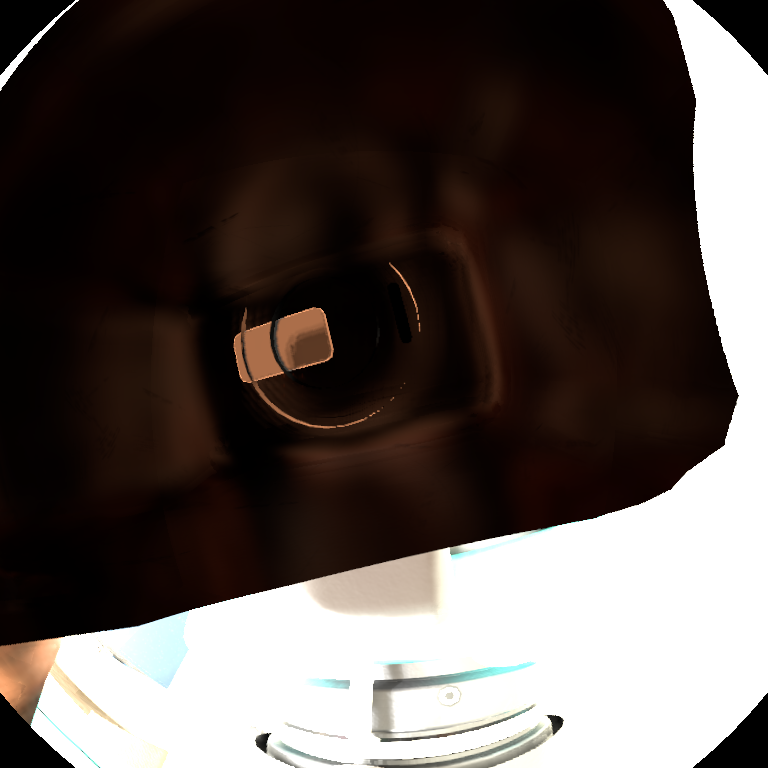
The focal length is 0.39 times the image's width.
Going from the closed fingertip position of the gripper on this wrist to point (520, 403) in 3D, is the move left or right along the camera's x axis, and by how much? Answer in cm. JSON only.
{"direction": "right", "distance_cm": 2.0}

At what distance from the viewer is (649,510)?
156 millimetres

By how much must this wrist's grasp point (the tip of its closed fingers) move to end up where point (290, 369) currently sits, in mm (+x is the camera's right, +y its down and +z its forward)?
(-22, -7, -96)

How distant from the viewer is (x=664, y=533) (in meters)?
0.141

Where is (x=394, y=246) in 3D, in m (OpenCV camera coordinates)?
(0.002, -0.028, 0.056)

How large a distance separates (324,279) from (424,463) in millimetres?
44

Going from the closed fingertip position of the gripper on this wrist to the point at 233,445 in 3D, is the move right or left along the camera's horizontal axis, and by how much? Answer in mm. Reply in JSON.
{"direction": "left", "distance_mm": 38}

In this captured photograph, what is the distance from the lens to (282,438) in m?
0.064

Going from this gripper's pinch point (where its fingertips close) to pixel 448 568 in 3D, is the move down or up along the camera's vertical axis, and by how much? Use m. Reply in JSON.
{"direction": "down", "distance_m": 0.022}

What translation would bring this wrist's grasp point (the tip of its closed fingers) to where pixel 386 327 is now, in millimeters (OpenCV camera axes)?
(-1, -16, -98)

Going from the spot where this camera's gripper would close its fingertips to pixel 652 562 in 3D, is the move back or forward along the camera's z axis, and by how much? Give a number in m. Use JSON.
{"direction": "forward", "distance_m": 0.080}

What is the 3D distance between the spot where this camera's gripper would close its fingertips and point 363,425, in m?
0.098

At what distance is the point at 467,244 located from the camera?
0.169ft

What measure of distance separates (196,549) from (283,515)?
0.011 meters

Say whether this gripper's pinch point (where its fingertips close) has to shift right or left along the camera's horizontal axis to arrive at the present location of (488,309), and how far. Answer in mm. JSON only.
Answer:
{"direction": "right", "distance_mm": 18}

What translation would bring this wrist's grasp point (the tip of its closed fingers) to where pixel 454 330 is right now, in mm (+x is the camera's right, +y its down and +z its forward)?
(13, -15, -99)

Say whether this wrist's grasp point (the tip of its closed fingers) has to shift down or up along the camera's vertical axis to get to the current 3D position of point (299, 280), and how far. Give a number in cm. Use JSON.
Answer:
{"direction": "up", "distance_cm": 2.6}

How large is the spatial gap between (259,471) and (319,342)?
0.030 meters

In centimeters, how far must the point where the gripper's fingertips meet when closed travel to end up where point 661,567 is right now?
45.0

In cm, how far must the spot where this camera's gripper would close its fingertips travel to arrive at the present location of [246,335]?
10.2
